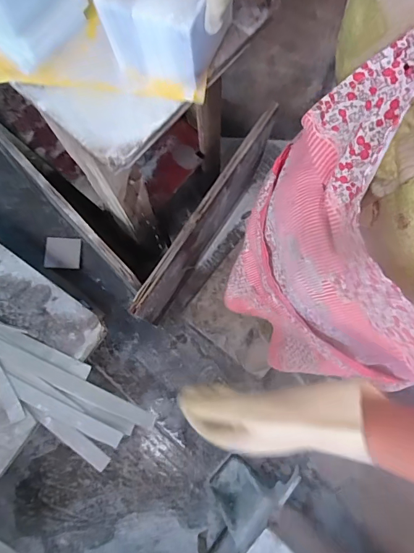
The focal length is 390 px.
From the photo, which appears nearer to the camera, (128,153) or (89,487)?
(128,153)

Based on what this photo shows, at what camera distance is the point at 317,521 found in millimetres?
1066

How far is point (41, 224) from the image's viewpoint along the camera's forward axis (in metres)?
1.252

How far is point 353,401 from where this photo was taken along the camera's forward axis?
12.50 inches

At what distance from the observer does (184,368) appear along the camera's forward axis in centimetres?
116.3

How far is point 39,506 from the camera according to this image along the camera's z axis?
3.601 feet

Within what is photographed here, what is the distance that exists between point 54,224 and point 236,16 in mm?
942

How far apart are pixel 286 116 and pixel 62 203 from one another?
0.715 meters

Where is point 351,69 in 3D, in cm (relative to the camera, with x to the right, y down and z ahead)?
(7.1, -10.2, 19.1)

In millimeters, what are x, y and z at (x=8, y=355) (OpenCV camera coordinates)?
(-464, 185, 906)

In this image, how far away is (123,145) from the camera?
450mm

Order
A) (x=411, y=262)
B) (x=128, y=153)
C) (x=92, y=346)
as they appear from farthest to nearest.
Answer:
(x=92, y=346) → (x=128, y=153) → (x=411, y=262)

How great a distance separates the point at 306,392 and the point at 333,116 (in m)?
0.231

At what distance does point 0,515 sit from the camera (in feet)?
3.559

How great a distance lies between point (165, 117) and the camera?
46.1 centimetres

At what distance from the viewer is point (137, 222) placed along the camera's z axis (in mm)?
840

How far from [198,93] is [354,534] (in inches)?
48.25

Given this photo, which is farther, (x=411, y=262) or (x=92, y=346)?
(x=92, y=346)

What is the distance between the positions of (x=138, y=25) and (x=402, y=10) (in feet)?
0.961

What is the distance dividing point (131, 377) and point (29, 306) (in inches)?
14.47

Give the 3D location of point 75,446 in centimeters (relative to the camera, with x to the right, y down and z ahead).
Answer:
(-30.7, 39.6, 89.7)

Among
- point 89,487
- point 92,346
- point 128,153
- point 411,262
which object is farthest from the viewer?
point 89,487

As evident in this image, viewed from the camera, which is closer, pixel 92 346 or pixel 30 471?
pixel 92 346
